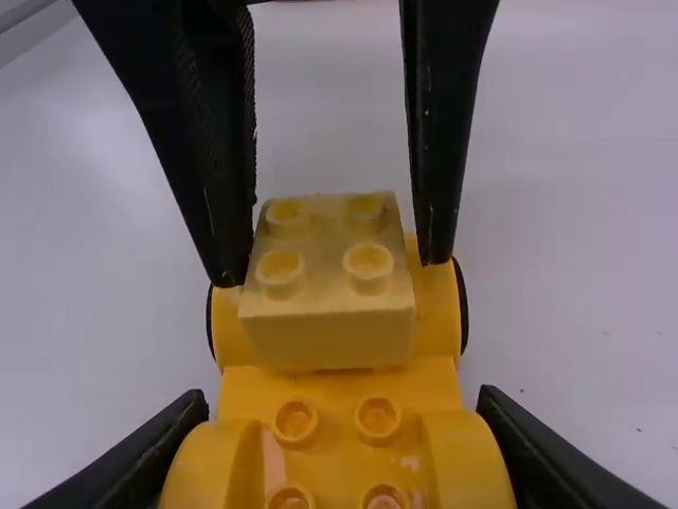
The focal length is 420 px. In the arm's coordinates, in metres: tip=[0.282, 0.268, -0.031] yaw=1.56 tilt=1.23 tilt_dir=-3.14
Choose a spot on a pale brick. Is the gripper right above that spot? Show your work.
Pale brick: at (326, 328)
Where the gripper would land: (343, 411)
Error right in the picture ~ -0.001 m
Error up in the picture ~ 0.004 m
Picture right, in the arm's axes = (cos(yaw), sin(yaw)) = (cos(1.56), sin(1.56)) = (0.011, 1.000)
Picture up, in the arm's axes = (-sin(yaw), cos(yaw)) = (-1.000, 0.011)
Move = error right * picture right + error up * picture up = -0.001 * (0.011, 1.000) + 0.004 * (-1.000, 0.011) = (-0.004, -0.001) m
New position = tip + move = (0.282, 0.268) + (-0.004, -0.001) = (0.278, 0.267) m
Length of the move = sqrt((-0.004)**2 + (-0.001)**2) = 0.004 m
Lined up (within 0.02 m)? 0.004 < 0.02, so yes
